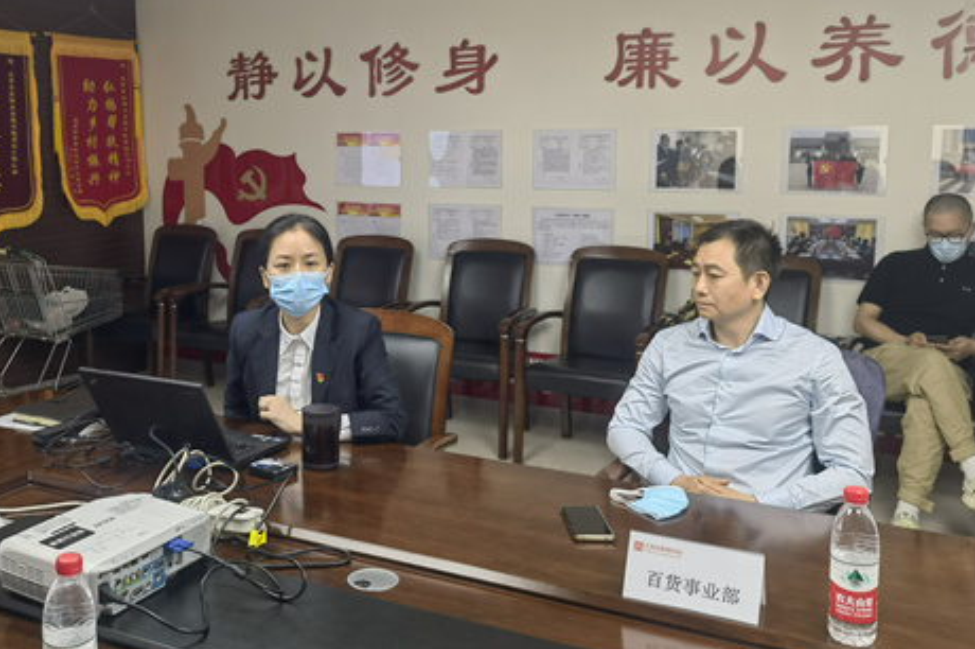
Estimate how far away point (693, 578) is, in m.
1.538
